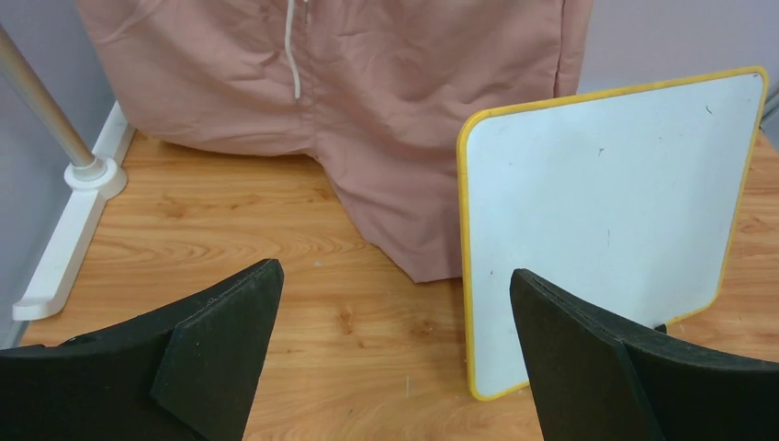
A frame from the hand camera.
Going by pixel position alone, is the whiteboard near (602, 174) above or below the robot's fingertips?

above

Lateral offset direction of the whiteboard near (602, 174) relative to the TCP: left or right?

right

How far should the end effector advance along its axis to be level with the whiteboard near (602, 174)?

approx. 17.8 cm

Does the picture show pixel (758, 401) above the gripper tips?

no

